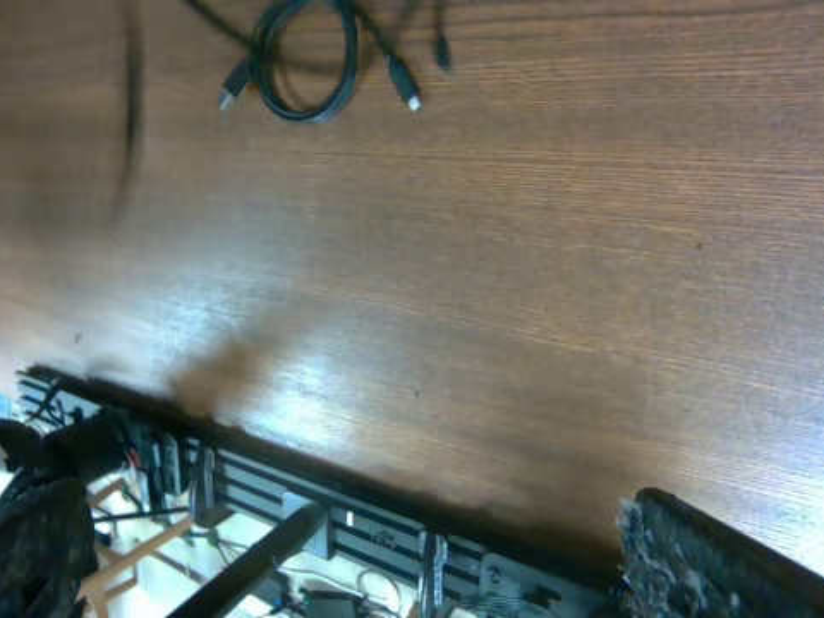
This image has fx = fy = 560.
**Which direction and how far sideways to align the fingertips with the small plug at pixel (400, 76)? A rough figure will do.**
About 0.02 metres to the right.

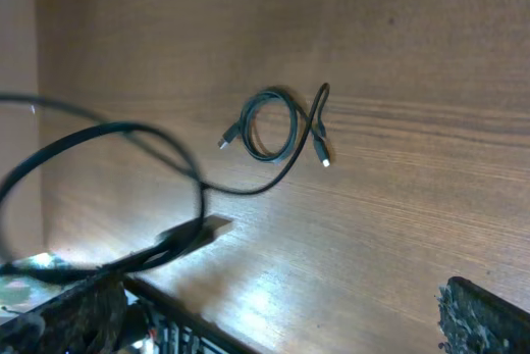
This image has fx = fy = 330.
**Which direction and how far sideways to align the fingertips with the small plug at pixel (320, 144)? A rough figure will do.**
About 0.04 metres to the right.

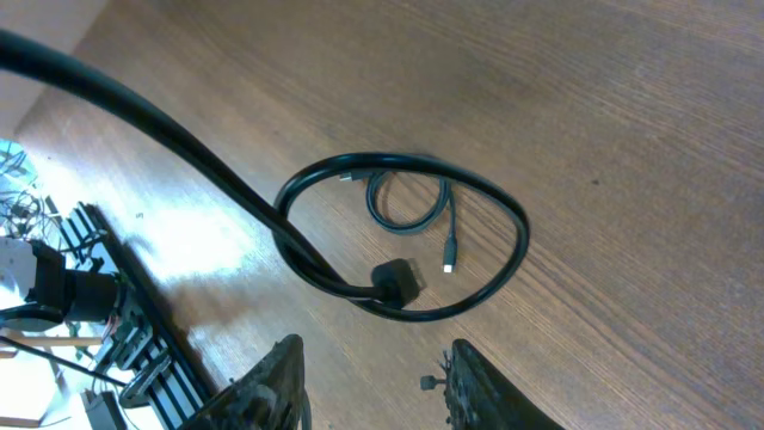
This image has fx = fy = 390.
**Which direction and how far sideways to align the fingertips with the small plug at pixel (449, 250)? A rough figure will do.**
About 0.07 metres to the right.

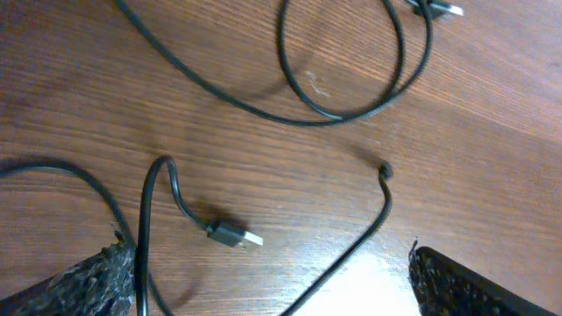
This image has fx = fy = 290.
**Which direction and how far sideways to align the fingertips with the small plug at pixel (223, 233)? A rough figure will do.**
About 0.03 metres to the left.

